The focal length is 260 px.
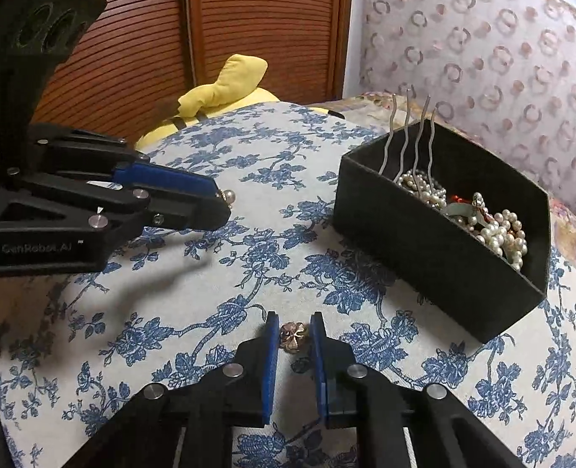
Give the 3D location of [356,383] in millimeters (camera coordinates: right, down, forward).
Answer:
(21, 46, 69)

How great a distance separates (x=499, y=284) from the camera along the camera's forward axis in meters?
0.089

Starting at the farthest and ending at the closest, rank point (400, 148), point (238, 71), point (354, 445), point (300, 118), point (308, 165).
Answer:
point (238, 71)
point (300, 118)
point (308, 165)
point (400, 148)
point (354, 445)

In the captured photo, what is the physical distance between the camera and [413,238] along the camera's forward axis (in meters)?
0.122

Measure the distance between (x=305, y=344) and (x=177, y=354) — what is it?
0.068m

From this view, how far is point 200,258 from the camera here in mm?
159

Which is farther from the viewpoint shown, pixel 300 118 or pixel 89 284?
pixel 300 118

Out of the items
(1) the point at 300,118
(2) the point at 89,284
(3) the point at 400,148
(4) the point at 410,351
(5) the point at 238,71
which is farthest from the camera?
(5) the point at 238,71

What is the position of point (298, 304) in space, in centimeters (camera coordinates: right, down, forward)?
(0.6, 3.8, 13.6)

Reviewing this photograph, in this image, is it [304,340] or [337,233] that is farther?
[337,233]

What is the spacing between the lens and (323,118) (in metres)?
0.311

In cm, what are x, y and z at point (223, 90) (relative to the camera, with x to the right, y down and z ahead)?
(-14.8, -33.2, 51.5)

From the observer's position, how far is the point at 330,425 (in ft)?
0.202

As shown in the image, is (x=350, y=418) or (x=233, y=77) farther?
(x=233, y=77)

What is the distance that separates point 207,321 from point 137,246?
0.087m

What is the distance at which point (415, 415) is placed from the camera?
57 mm

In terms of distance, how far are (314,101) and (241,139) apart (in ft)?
3.430

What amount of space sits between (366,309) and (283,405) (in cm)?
6.7

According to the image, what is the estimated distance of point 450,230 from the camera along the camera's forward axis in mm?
101

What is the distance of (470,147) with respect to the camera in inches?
6.61

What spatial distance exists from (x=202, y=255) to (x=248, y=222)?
0.040 m

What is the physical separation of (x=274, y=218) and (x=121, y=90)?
739 mm

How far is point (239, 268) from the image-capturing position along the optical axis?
153mm
